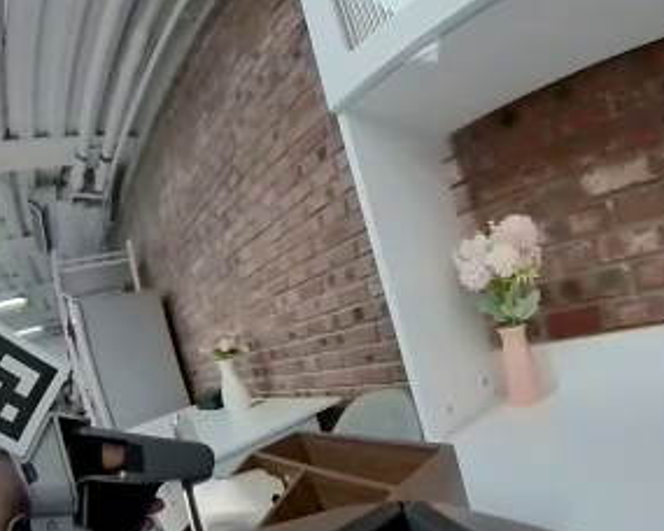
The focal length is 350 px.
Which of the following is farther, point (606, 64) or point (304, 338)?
point (304, 338)

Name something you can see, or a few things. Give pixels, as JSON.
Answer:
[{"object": "container", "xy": [355, 469]}]

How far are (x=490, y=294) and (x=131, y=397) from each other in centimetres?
222.5

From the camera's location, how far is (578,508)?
203mm

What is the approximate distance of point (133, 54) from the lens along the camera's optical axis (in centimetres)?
168.1

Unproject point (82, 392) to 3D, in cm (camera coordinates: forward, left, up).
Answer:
(243.4, 197.7, -89.1)

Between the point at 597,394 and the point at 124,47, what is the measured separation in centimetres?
253.9

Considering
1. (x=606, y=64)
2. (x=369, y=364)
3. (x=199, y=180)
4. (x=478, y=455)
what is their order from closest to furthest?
(x=478, y=455) < (x=606, y=64) < (x=369, y=364) < (x=199, y=180)

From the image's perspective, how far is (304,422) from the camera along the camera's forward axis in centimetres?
96.4

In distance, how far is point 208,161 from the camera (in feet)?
5.366

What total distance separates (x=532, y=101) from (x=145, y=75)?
6.556 feet

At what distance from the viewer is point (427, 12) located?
1.225 feet

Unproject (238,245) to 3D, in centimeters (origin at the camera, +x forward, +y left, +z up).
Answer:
(148.1, 38.4, 8.5)

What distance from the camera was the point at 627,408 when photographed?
326mm

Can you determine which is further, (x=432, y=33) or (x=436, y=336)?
(x=436, y=336)

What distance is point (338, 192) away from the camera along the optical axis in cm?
99.5

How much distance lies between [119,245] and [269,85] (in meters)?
3.091

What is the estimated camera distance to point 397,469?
0.225 meters
